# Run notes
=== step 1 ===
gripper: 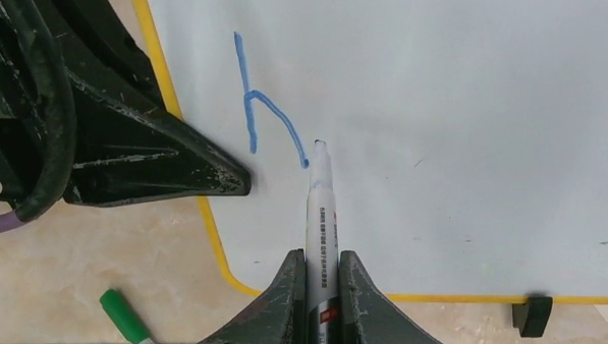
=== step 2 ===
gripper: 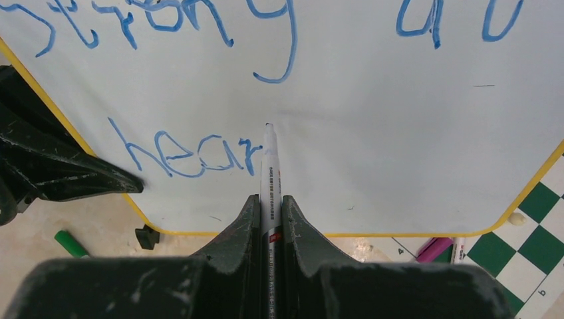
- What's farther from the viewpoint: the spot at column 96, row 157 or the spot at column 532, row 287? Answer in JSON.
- {"value": "spot at column 532, row 287"}
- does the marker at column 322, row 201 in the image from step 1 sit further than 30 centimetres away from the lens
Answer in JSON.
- {"value": false}
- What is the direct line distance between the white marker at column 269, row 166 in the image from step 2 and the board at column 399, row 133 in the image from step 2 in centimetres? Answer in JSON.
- {"value_cm": 9.9}
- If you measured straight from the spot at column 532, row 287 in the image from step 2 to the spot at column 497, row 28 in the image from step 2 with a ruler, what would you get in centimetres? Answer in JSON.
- {"value_cm": 29.4}
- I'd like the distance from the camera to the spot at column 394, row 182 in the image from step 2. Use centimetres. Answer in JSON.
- {"value_cm": 23.0}
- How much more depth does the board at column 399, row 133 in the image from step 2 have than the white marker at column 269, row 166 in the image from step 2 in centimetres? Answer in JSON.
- {"value_cm": 4.4}
